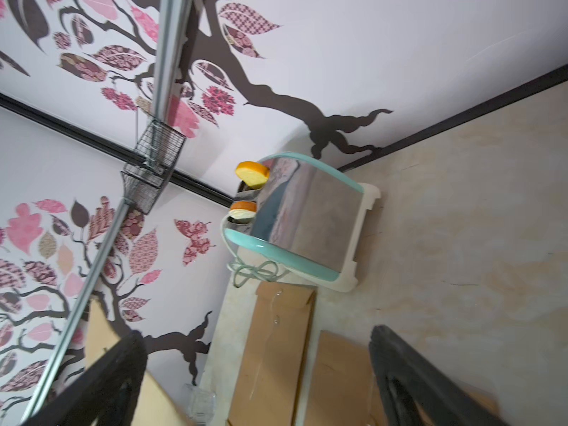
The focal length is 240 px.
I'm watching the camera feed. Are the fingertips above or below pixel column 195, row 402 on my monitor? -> above
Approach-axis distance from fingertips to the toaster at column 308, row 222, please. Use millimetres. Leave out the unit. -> 262
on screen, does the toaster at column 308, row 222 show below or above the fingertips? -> above
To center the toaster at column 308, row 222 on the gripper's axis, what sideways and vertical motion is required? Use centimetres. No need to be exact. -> 8 right; 10 down
